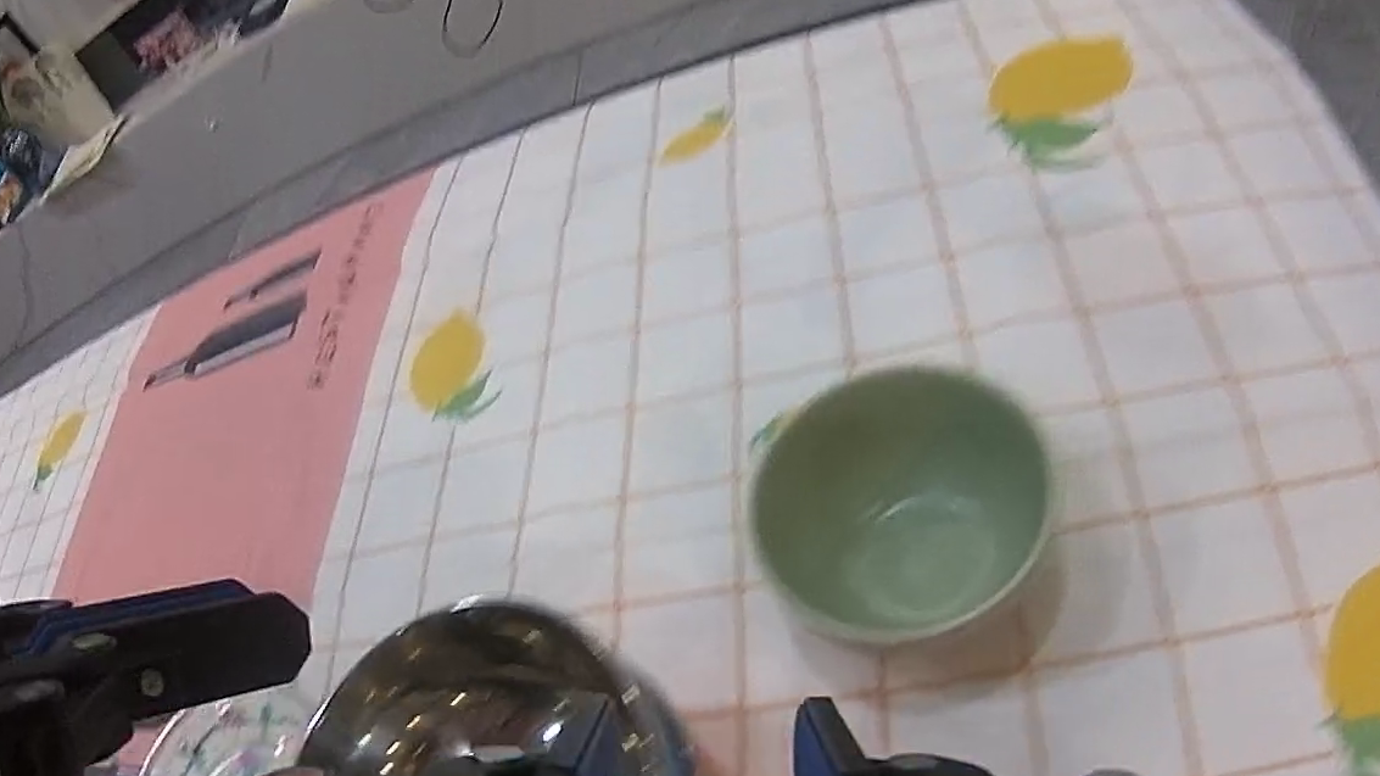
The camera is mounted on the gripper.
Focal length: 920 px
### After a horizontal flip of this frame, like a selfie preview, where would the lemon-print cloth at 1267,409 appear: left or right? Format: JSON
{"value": "left"}

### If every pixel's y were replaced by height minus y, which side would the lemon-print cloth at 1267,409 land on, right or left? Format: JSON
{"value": "right"}

